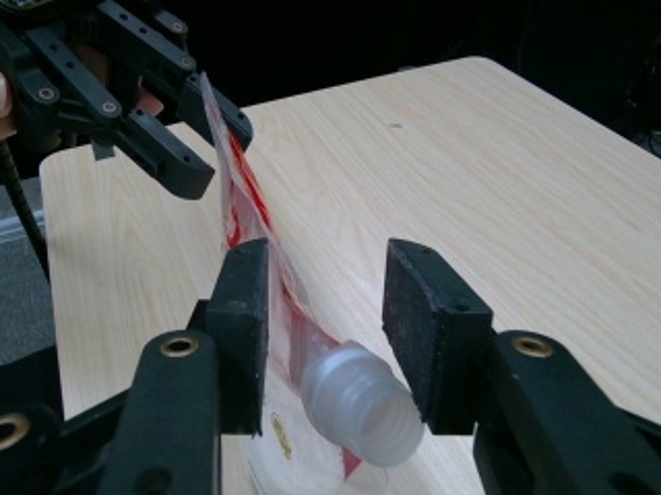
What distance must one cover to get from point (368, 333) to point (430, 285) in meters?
0.253

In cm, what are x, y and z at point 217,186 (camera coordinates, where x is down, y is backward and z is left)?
(-5.9, -42.9, 11.0)

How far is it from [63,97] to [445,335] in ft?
0.573

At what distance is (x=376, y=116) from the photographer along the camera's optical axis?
0.532 meters

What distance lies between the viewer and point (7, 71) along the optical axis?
0.163 meters

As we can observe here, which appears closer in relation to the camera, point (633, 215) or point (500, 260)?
point (500, 260)

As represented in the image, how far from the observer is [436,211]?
16.69 inches

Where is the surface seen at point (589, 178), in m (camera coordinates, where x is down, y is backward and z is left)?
(-0.069, -0.471, -0.257)

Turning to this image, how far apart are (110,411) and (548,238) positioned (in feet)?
1.349

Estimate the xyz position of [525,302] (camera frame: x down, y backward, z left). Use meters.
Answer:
(0.042, -0.359, -0.148)

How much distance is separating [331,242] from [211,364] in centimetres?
32.6

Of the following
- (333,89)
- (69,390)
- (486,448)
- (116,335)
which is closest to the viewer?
(486,448)

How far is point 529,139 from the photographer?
1.687ft

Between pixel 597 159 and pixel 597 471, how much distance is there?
522 mm

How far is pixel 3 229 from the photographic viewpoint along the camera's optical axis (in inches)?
44.69

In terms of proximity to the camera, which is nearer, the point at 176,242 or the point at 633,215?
the point at 176,242

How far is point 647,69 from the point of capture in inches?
58.39

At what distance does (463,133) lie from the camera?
515mm

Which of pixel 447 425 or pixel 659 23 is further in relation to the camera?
pixel 659 23

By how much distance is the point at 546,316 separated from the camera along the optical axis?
351mm

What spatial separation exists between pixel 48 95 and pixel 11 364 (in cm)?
32.0

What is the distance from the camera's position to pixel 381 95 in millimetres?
564

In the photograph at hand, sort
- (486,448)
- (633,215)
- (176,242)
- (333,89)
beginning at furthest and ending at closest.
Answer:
(333,89) > (633,215) > (176,242) > (486,448)
